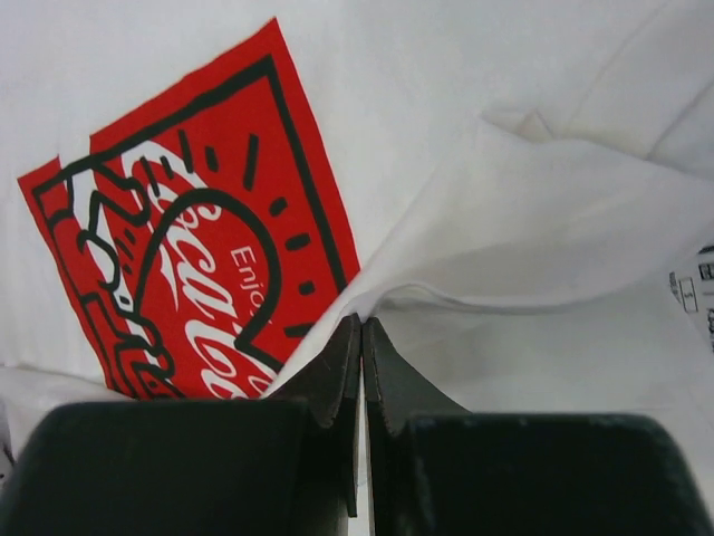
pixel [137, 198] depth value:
0.246 metres
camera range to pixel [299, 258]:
0.204 metres
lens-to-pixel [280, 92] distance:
0.179 metres
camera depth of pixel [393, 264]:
0.172 metres
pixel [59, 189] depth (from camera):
0.280 metres
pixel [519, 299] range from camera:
0.155 metres
